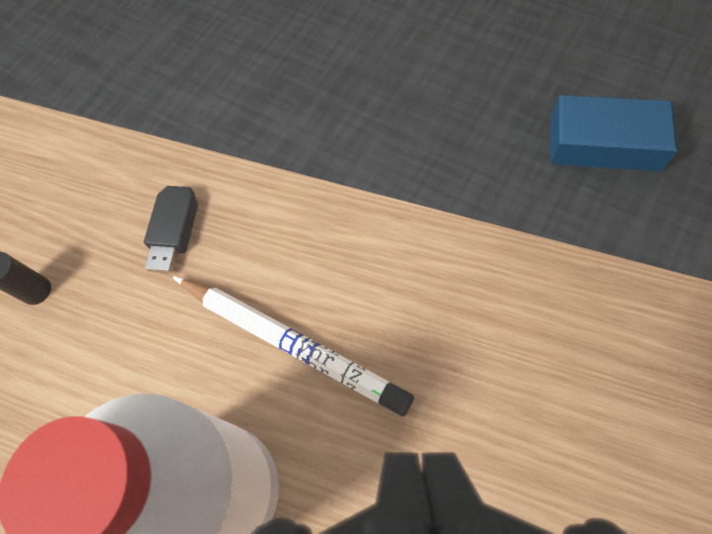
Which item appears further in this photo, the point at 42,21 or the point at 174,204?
the point at 42,21

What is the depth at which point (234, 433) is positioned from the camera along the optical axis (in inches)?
7.50

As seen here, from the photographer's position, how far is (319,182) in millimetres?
279

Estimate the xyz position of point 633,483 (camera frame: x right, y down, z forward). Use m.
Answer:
(0.107, 0.084, 0.214)

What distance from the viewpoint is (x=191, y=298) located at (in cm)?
26.0

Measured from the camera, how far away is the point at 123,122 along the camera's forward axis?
30.5 centimetres

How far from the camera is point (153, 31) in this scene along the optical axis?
33.1cm

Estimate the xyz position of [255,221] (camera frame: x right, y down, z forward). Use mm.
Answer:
(-50, -23, 273)

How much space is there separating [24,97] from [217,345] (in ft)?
0.65

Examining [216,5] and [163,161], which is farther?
[216,5]

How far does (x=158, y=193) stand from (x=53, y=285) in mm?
67

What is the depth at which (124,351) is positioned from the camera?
25.2 cm

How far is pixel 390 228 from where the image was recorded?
265 millimetres

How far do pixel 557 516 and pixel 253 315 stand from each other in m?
0.15

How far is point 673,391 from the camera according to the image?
22.5 centimetres

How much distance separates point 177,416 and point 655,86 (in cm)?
27.7

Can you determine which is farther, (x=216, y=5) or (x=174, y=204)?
(x=216, y=5)
